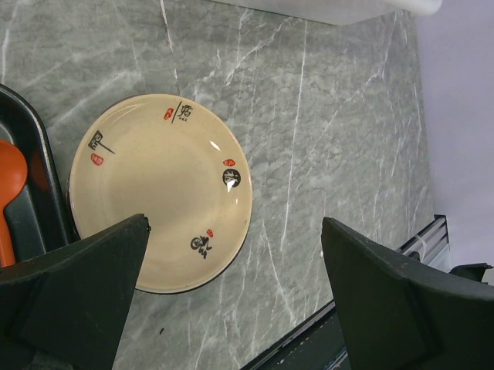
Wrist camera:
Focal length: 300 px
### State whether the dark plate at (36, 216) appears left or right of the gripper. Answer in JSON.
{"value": "left"}

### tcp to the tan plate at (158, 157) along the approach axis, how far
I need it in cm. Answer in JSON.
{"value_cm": 9.3}

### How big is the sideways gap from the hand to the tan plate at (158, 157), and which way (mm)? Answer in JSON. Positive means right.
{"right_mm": -66}

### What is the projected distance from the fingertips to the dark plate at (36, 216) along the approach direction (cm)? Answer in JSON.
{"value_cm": 3.3}

